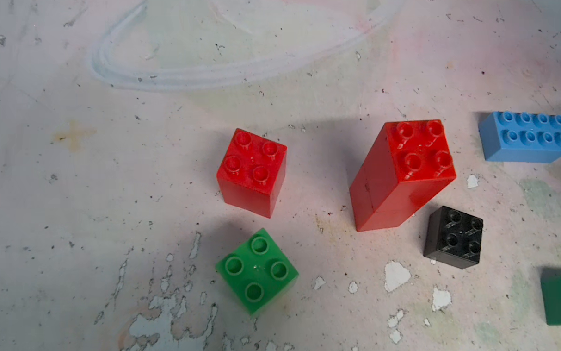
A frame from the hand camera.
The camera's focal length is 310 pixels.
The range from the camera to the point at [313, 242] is 8.2 in.
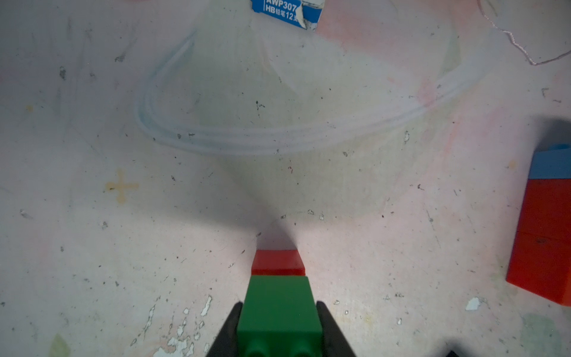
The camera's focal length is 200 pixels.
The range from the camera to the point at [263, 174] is 5.9 in.
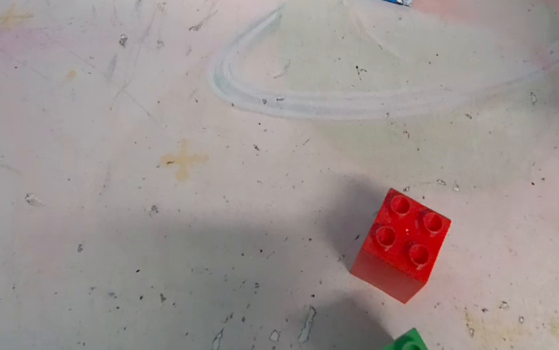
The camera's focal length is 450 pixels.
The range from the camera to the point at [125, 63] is 11.2 in.
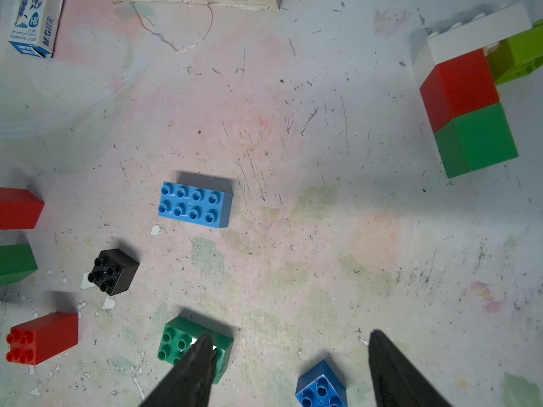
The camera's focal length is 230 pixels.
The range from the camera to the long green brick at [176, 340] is 8.6 in.
